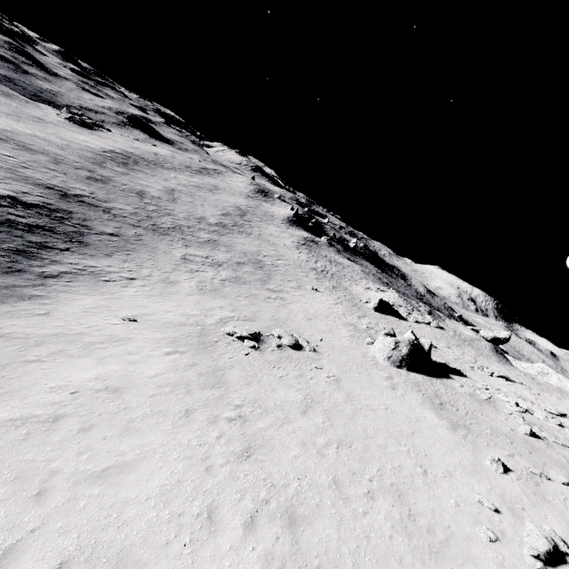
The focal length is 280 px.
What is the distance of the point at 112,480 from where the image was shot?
795cm

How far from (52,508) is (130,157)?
3610 inches

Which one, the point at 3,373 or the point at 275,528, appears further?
the point at 3,373

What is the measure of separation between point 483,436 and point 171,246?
36.4 m

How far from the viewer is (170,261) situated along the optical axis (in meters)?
32.8

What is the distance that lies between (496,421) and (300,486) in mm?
14390

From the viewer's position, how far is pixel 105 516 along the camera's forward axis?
7020 millimetres

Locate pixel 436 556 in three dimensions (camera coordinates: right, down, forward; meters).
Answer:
(4.23, 7.58, 7.94)

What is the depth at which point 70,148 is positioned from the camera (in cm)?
5797

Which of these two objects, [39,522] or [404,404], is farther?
[404,404]

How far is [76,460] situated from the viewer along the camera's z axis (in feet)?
27.1

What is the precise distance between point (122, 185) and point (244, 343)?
48538 mm

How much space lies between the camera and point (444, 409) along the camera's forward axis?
1691 centimetres

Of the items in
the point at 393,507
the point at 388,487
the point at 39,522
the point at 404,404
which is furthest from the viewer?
the point at 404,404

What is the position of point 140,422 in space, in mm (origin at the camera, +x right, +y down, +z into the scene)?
(-5197, 4973, 10234)

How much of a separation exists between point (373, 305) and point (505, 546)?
121 feet

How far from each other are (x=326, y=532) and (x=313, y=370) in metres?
10.3

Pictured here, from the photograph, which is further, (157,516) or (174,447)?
(174,447)

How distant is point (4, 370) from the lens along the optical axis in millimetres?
10859

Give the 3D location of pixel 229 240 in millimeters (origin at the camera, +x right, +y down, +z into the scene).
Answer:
(-10312, -8300, 53656)

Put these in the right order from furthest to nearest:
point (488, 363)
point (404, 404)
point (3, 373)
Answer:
point (488, 363), point (404, 404), point (3, 373)

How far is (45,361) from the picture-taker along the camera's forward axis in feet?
39.5

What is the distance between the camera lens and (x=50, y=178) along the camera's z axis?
3650 centimetres
